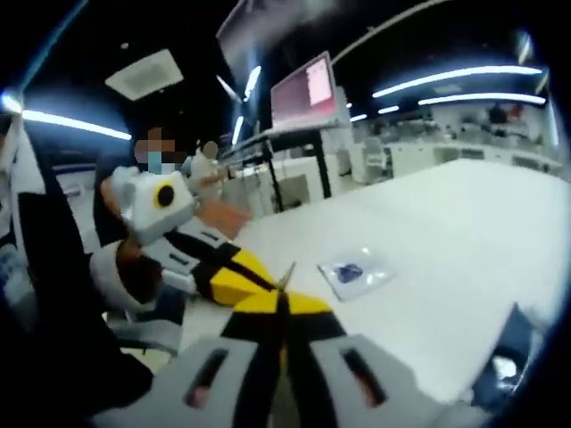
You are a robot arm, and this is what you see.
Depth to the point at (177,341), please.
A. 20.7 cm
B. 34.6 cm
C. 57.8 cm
A

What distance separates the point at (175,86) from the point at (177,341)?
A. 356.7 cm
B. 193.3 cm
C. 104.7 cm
A

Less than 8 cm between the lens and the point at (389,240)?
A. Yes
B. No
B

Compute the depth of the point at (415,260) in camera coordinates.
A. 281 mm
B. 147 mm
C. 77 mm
B

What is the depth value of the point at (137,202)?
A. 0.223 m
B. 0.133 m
B

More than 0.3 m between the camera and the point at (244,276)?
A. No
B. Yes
A

